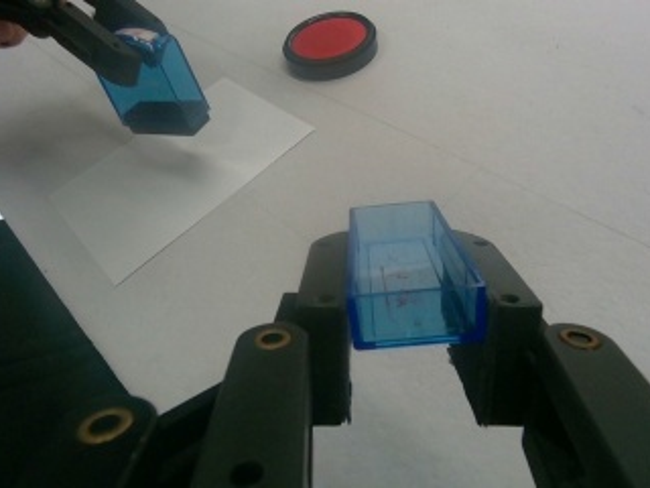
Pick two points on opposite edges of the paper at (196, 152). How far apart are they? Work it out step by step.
Real span ≈ 14.6 cm
Edge pixels: (83, 241), (264, 99)
Span in the image = sqrt((264 - 83)^2 + (241 - 99)^2) = 230 px
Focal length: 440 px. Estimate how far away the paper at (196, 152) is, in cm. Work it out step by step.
Depth = focal length * real span / span in the image = 440 * 14.6 / 230 = 27.9 cm
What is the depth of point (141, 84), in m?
0.229
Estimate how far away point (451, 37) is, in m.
0.313
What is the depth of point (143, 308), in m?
0.224
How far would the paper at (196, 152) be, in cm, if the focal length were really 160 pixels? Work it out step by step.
Depth = focal length * real span / span in the image = 160 * 14.6 / 230 = 10.2 cm
